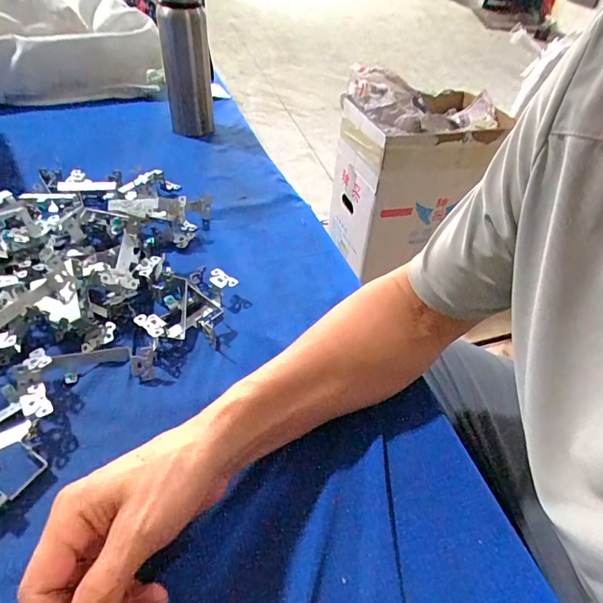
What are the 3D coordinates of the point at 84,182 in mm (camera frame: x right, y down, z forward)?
(-278, -152, 569)

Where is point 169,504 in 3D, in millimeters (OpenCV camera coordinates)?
(-75, 116, 254)

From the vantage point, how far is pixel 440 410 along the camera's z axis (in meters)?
0.514

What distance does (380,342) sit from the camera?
373 millimetres

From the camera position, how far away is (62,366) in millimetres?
388

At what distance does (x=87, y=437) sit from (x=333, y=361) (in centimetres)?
20.9

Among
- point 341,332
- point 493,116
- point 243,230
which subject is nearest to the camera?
point 341,332

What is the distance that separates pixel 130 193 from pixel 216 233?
5.02 inches

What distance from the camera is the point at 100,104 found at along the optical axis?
82.6 cm

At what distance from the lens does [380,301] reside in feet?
1.284

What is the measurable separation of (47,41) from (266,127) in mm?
1565

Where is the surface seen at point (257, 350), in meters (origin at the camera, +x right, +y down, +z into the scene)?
(-0.044, 0.048, 0.437)

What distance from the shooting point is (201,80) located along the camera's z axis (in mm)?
957

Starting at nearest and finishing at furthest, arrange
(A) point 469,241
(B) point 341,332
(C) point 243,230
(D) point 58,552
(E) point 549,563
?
(D) point 58,552 < (A) point 469,241 < (B) point 341,332 < (E) point 549,563 < (C) point 243,230

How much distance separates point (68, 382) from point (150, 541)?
19.8cm

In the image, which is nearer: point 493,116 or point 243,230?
point 243,230

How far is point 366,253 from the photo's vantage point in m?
1.188

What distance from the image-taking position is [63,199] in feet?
1.815

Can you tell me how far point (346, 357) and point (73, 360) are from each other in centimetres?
24.1

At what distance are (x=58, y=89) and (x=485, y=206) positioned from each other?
803mm

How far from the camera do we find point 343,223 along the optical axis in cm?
130.8

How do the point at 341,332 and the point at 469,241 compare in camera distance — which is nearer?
the point at 469,241

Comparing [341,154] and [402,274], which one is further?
[341,154]
